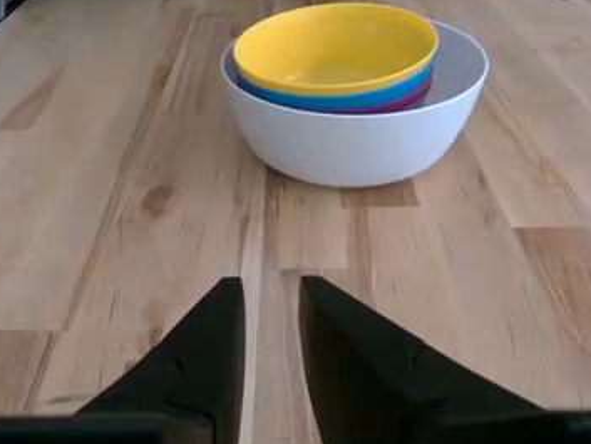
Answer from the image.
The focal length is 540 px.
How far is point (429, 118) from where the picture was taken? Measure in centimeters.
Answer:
30.0 centimeters
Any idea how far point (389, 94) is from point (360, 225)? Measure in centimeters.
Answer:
7.3 centimeters
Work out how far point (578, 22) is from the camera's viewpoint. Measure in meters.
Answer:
0.551 meters
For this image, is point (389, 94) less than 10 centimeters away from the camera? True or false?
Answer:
False
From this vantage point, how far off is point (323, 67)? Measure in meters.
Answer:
0.383 meters
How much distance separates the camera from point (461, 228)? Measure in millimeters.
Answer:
313 millimeters
